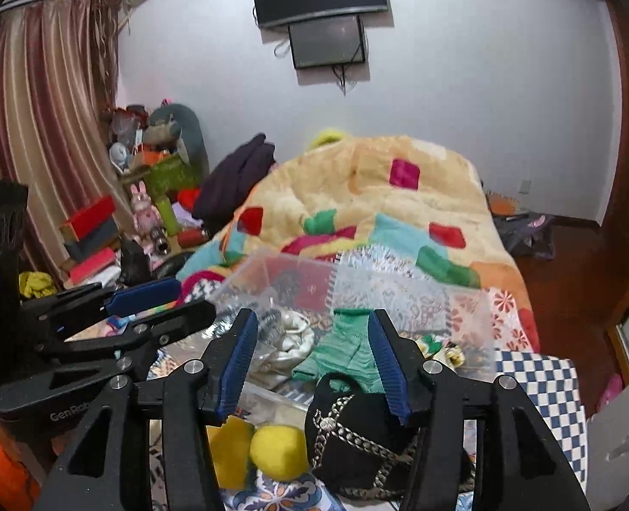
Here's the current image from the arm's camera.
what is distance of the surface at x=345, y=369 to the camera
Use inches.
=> The surface at x=345, y=369 sits about 8.4 in away.
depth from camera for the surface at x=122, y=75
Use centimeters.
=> Close to 138.8 cm.
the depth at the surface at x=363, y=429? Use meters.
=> It's 0.111 m away.
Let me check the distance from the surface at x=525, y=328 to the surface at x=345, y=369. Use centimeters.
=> 33.5 cm or so.
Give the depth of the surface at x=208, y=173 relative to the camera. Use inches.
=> 71.2 in.
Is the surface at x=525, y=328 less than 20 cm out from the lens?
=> Nope.
